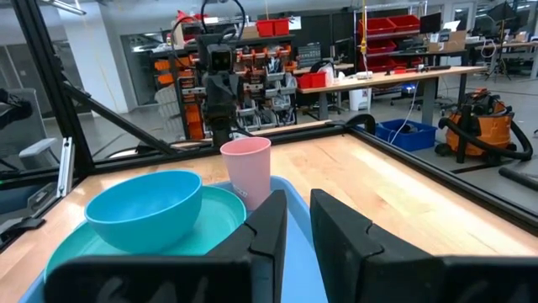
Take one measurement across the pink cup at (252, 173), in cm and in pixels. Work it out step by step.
Actual size ≈ 6.7 cm
Opposite edges: (229, 173), (270, 173)
Apparent size = 270 - 229 = 41 px
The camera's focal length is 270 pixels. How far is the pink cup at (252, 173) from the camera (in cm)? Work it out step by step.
Depth = focal length · actual size / apparent size = 270 · 6.7 / 41 = 44.1 cm
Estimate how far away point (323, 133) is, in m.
0.801
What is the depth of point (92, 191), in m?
0.614
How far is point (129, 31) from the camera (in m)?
4.689
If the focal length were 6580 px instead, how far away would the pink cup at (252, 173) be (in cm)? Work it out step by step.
Depth = focal length · actual size / apparent size = 6580 · 6.7 / 41 = 1075.3 cm
